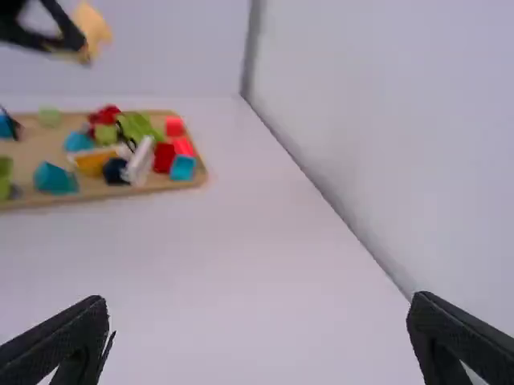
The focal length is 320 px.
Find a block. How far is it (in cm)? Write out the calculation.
Pixel: (52, 180)
Endpoints: (35, 173), (77, 189)
Size in pixels = sqrt((77 - 35)^2 + (189 - 173)^2) = 45 px
True size ≈ 6.0 cm
Depth = focal length * true size / size in pixels = 320 * 6.0 / 45 = 42.7 cm
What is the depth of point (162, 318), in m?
0.335
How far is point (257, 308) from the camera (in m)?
0.366
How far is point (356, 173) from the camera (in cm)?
51.8
